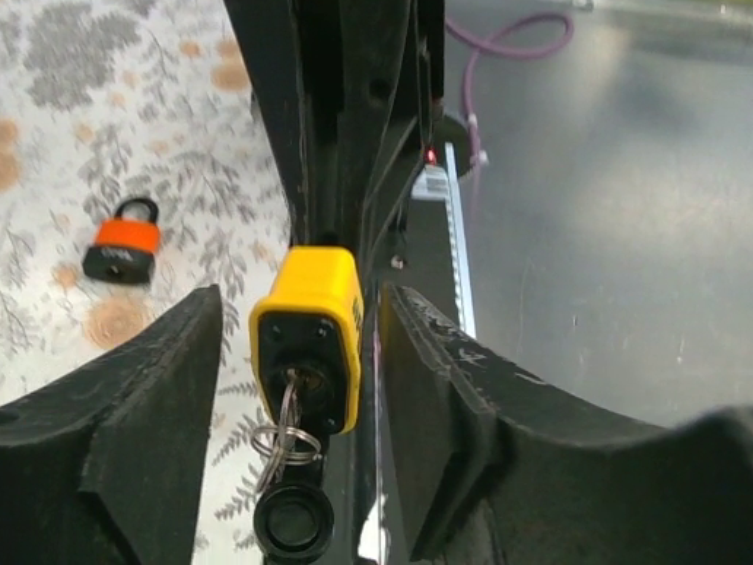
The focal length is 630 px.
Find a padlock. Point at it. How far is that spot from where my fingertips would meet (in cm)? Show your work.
Where the fingertips would meet: pixel (300, 300), depth ≈ 14.9 cm
Padlock: pixel (118, 262), depth ≈ 41.7 cm
Forward = object depth − fingertip depth = 41.7 − 14.9 = 26.8 cm
Right of the fingertips ≈ -12.4 cm
Down from the fingertips ≈ 0.8 cm
Distance = √(forward² + right² + down²) = √(26.8² + (-12.4)² + 0.8²) = 29.5 cm
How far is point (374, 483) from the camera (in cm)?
36.8
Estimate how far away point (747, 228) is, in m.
0.522
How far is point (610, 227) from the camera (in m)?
0.508
